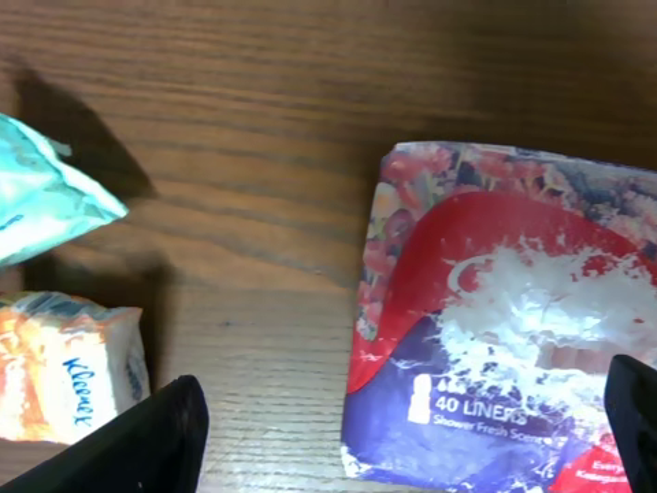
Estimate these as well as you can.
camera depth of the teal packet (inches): 6.7
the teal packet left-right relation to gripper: left
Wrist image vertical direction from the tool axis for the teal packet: up
